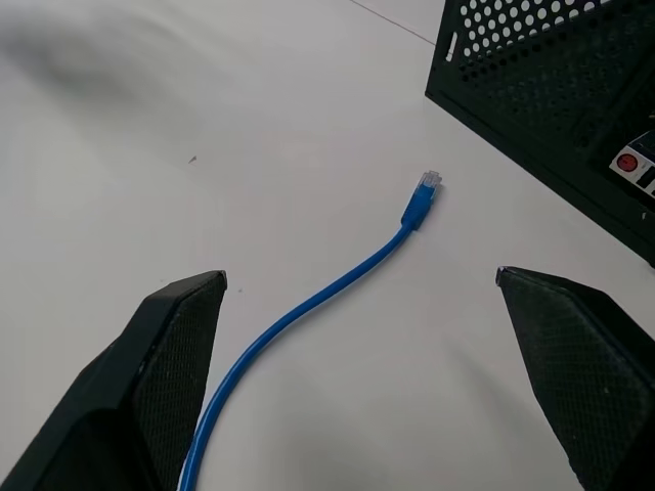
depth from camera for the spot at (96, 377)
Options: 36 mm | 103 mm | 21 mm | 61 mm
61 mm
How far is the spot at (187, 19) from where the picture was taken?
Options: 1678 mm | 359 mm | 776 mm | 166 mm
359 mm
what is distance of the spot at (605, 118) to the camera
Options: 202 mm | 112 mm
202 mm
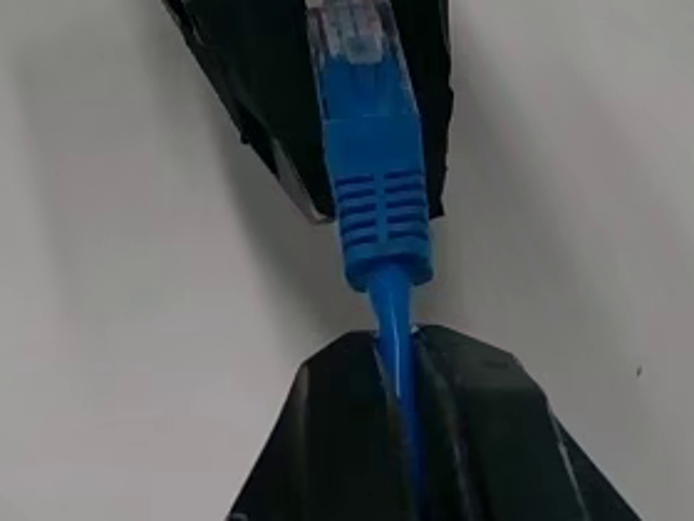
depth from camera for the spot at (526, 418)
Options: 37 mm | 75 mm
75 mm
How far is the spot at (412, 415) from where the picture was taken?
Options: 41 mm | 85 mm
85 mm
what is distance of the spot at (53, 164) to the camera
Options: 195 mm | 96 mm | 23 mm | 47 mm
195 mm
